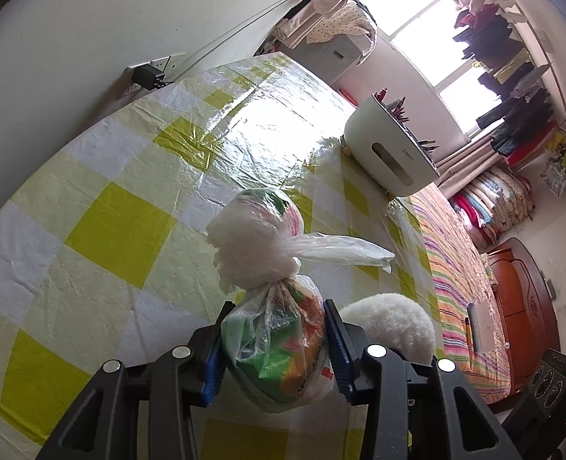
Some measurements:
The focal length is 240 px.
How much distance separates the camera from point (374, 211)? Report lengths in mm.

376

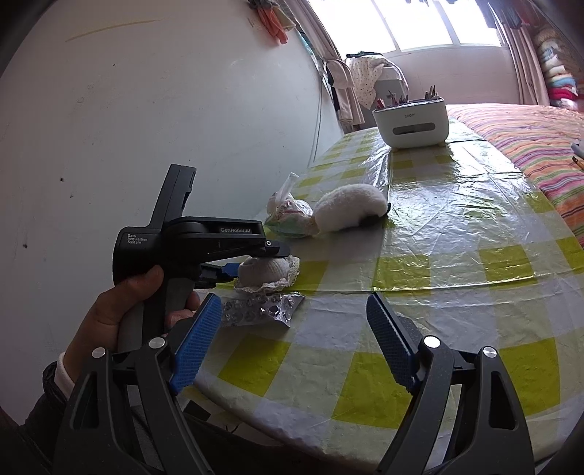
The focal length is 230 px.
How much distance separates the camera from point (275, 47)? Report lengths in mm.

922

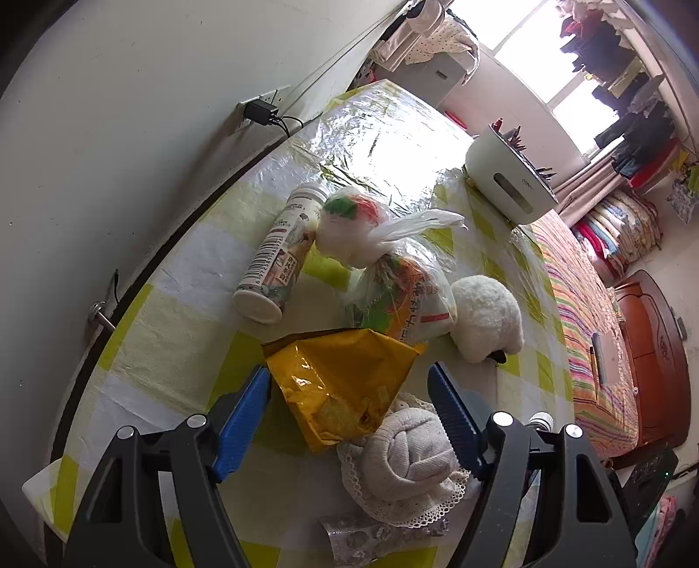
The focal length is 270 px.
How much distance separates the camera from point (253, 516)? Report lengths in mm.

93

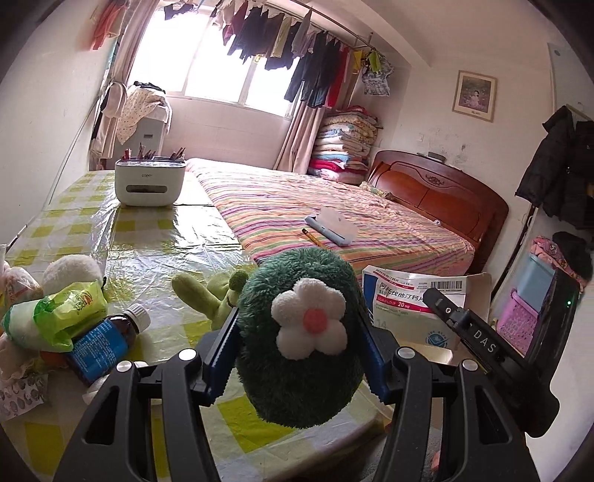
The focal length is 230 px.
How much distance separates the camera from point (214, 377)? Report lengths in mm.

66

